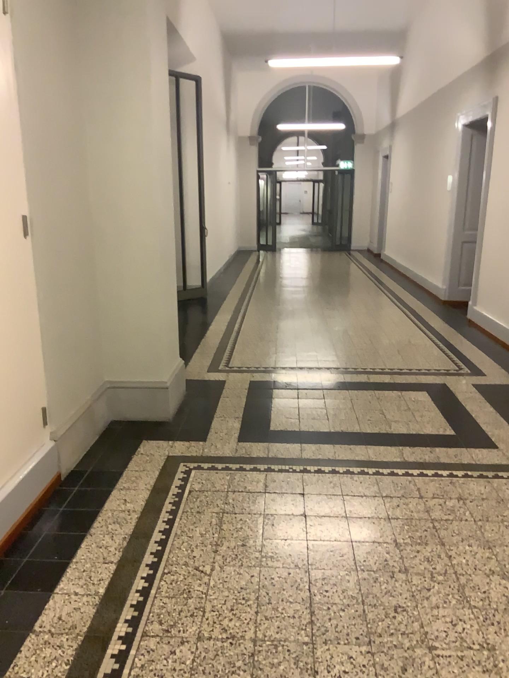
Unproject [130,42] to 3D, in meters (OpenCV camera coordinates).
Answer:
(-0.74, -1.73, 3.35)

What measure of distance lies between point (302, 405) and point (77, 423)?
1.63 m

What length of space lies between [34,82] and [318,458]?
2.50m

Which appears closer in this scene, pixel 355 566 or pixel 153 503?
pixel 355 566

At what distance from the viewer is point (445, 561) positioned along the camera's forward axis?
94.1 inches

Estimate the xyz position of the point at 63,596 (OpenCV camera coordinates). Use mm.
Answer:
(-734, 1023, 2172)

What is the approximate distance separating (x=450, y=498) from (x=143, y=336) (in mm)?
2143

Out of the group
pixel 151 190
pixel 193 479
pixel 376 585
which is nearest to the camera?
pixel 376 585

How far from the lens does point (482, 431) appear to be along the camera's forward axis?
3.68 m

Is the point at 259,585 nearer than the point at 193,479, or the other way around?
the point at 259,585

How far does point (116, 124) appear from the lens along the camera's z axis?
11.4 ft

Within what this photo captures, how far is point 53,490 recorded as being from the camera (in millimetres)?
2920

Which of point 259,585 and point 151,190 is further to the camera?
point 151,190

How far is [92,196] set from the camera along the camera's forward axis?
11.7 ft

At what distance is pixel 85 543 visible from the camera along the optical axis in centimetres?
250

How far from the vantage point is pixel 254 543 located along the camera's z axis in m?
2.51

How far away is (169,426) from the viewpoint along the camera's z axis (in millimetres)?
3787

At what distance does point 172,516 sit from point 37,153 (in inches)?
74.0

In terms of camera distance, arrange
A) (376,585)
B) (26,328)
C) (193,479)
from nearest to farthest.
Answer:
(376,585) < (26,328) < (193,479)

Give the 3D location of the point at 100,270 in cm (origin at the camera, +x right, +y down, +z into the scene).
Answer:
(-100, -40, 369)

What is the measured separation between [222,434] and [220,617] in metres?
1.63

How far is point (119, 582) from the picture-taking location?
88.7 inches

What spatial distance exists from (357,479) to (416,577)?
0.82 meters
